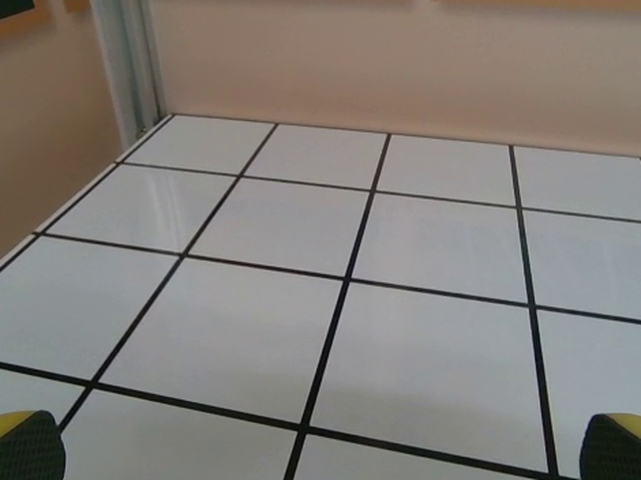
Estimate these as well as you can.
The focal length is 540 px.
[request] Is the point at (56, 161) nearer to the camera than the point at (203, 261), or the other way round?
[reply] point at (203, 261)
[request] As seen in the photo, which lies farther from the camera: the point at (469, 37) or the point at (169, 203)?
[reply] point at (469, 37)
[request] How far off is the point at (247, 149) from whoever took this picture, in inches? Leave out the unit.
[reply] 17.4
